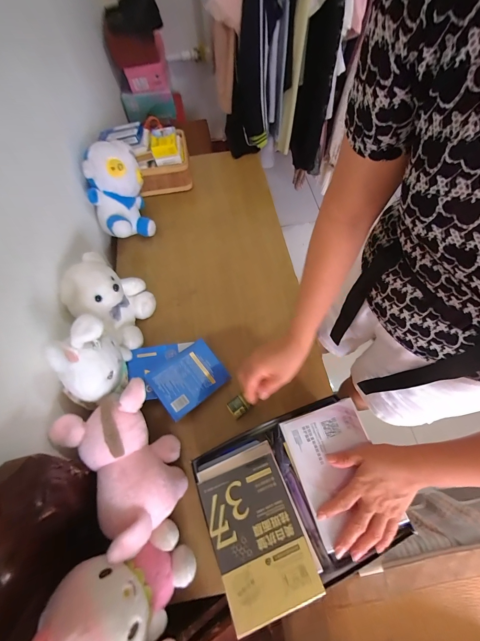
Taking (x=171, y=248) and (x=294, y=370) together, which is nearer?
(x=294, y=370)

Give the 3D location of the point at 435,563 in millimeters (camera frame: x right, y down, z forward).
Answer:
(403, 500, 546)

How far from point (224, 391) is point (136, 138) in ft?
2.642

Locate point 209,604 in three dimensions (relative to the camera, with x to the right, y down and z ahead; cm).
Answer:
(-5.2, 49.5, 46.3)

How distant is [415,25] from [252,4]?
0.869 meters

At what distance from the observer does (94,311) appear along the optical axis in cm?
54.9

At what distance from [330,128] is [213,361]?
100.2 centimetres

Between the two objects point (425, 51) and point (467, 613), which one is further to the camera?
point (467, 613)

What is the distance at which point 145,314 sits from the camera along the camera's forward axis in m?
0.673

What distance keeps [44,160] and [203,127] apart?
76.0 centimetres

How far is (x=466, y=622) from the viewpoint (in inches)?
20.52

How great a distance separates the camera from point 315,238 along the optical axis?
397 millimetres

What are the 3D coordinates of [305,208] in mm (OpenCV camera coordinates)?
(363, -624, 1482)

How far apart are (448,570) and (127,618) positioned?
62.6 cm

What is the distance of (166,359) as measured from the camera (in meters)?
0.617

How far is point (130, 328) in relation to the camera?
61.9 cm

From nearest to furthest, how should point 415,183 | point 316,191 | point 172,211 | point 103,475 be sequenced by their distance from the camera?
point 415,183
point 103,475
point 172,211
point 316,191

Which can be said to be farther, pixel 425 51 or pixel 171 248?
pixel 171 248

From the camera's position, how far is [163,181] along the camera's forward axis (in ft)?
2.823

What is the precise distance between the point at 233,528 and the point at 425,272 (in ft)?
1.423

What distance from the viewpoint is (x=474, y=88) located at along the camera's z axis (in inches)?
6.54

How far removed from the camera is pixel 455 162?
0.190m

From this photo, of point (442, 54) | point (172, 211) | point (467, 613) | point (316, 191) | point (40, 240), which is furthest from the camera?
point (40, 240)
